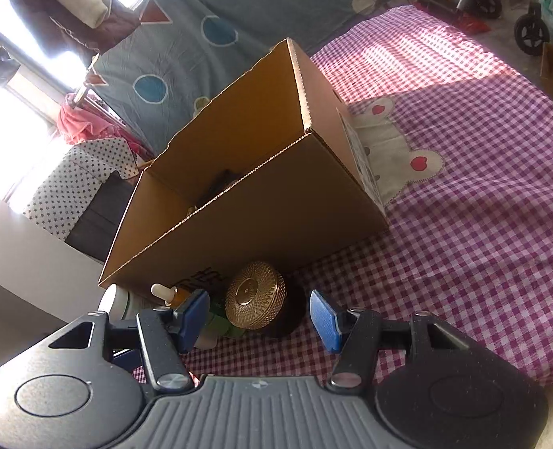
Q1. I'd like to know the distance between the spot at pixel (72,81) and the spot at pixel (64,81). Use m. Reply in plain English.
A1. Somewhere around 0.08 metres.

Q2. I'd like to know the distance between the spot at pixel (512,210) and the spot at pixel (121,81). Use m. Reply in plain English.
A2. Somewhere around 1.80 metres.

Q3. I'd like to know the distance between the spot at pixel (492,142) and the spot at pixel (133,35). Use m. Reply in plain English.
A3. Somewhere around 1.64 metres.

Q4. What is the distance between the camera and the spot at pixel (512,210)? Use m. Reply in plain English.
A4. Roughly 0.14 metres from the viewpoint.

Q5. I'm checking: the spot at pixel (118,128) further than 0.71 metres from the camera?
A5. Yes.

Q6. Which is closer to where the photo was taken from, the spot at pixel (121,81) or the spot at pixel (133,35)? Reply in plain English.
A6. It's the spot at pixel (133,35).

Q7. Does the gap between the lens and the spot at pixel (72,81) exceed 0.9 metres?
A7. Yes.

